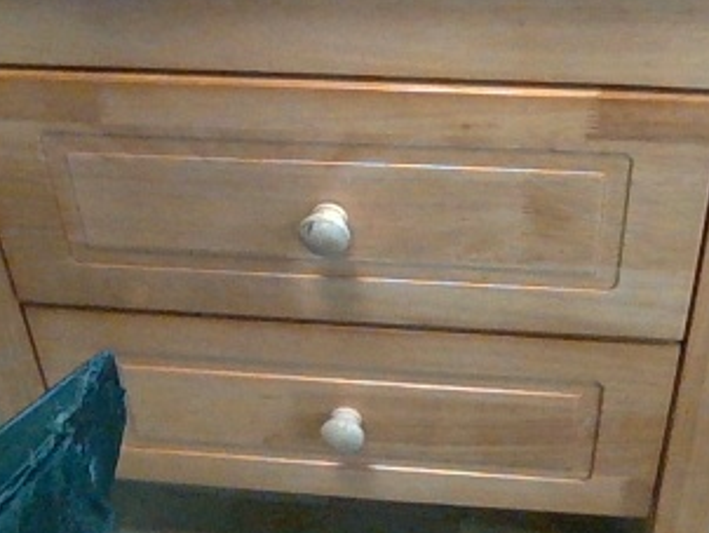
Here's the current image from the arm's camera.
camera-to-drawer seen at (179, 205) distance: 49.6 centimeters
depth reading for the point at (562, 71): 41.4 centimeters
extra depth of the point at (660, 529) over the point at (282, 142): 13.6 centimeters
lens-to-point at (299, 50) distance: 42.8 centimeters
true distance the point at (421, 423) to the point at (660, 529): 17.2 centimeters
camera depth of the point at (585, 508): 59.9 centimeters
